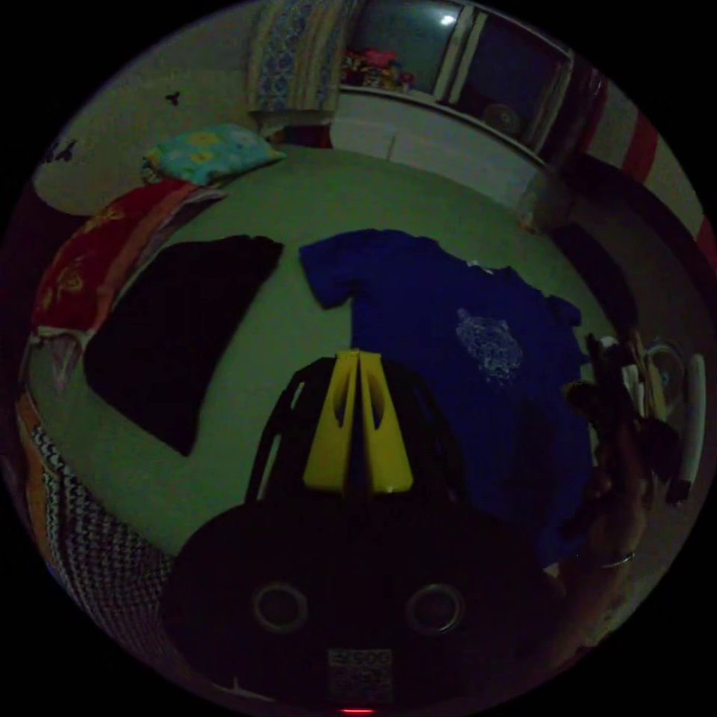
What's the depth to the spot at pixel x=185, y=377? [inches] roughly 7.6 in
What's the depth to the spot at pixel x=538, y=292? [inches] roughly 15.1 in
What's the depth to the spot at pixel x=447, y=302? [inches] roughly 12.0 in
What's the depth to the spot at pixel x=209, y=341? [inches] roughly 8.4 in
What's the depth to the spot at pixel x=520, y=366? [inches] roughly 10.8 in
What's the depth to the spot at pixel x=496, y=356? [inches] roughly 10.8 in
